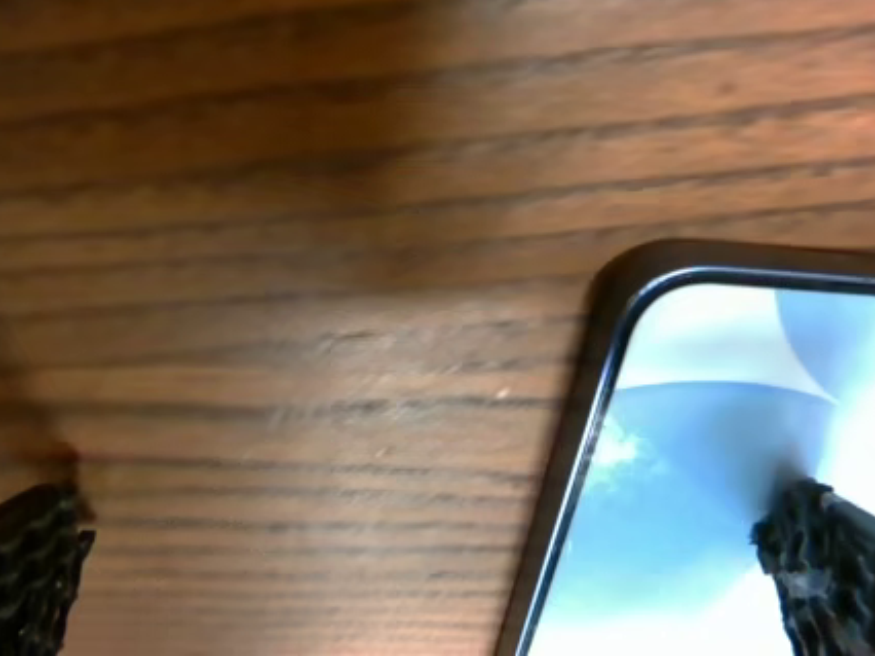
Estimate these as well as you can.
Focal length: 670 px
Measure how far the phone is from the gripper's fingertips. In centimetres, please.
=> ~6.5cm
